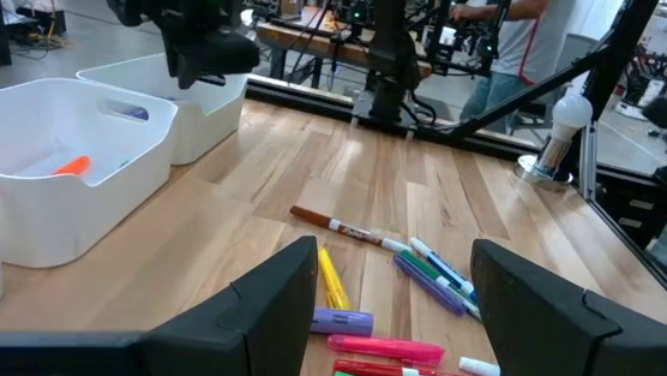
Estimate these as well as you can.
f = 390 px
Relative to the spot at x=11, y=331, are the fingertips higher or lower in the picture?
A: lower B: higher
B

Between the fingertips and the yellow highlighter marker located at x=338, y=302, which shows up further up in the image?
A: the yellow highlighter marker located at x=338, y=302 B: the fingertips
B

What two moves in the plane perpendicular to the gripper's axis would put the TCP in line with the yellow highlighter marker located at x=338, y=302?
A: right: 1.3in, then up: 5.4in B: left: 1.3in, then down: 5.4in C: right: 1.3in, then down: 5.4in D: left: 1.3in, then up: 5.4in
B

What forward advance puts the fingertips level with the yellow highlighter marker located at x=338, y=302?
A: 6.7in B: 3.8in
A

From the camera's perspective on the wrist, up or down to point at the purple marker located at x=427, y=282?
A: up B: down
B

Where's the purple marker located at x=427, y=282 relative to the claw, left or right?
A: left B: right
B

